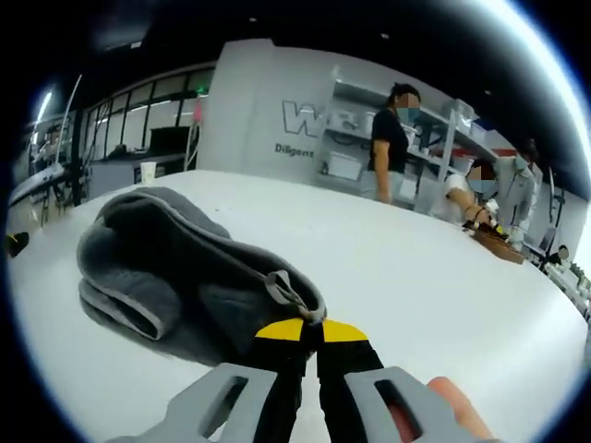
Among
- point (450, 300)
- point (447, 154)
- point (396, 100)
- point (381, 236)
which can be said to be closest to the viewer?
point (450, 300)

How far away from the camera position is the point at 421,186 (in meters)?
1.431

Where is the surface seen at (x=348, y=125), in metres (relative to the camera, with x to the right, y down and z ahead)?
(0.456, -1.112, 1.842)

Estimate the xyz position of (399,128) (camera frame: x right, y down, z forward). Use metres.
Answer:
(0.606, -0.657, 1.038)

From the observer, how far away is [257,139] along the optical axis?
94.42 inches

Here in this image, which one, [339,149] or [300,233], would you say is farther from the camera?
[339,149]

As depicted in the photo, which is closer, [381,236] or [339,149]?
[381,236]

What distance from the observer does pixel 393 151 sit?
1079mm

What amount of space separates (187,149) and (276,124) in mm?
1265

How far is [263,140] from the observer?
95.05 inches

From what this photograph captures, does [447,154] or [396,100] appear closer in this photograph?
[396,100]

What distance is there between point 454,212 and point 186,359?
150.7cm

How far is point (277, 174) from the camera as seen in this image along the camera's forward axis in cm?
259.3

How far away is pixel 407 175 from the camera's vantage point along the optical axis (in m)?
2.538

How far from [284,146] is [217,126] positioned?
3.241ft

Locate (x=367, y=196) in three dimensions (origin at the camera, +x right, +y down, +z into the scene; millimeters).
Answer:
(408, -225, 1246)

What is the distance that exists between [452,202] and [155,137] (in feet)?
13.273

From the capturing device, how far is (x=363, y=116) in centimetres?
178.8

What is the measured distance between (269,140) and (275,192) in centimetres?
202.3

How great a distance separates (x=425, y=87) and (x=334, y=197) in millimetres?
2898

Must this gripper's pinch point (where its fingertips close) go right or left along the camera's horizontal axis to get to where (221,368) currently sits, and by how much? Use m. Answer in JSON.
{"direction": "left", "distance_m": 0.043}

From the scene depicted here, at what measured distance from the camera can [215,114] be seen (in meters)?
2.102

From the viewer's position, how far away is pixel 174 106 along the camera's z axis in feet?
8.015

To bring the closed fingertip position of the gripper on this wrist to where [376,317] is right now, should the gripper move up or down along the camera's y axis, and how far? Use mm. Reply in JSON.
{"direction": "down", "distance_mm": 55}

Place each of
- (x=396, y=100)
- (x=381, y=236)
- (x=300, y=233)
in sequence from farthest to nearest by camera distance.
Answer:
(x=396, y=100) → (x=381, y=236) → (x=300, y=233)

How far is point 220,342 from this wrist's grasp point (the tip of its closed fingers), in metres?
0.090

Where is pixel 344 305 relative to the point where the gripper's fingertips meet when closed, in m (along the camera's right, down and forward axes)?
(0.039, 0.041, 0.107)
